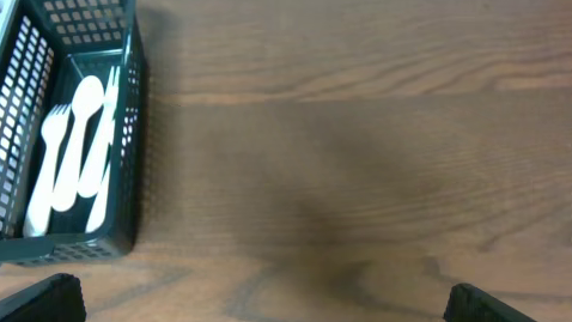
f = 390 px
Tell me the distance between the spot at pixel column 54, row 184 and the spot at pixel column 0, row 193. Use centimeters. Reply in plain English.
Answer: Estimated: 4.7 cm.
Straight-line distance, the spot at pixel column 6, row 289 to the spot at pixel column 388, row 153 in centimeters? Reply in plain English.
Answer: That's roughly 37.6 cm.
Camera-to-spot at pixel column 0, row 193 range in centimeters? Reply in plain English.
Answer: 32.7 cm.
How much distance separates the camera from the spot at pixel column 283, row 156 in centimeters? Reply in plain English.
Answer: About 39.6 cm.
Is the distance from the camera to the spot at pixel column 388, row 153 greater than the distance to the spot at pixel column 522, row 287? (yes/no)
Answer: Yes
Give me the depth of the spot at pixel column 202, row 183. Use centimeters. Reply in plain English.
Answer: 37.8 cm from the camera.
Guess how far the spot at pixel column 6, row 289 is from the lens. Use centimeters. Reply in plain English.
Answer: Around 32.0 cm.
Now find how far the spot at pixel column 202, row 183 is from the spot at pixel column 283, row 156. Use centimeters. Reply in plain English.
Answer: My estimate is 8.5 cm.
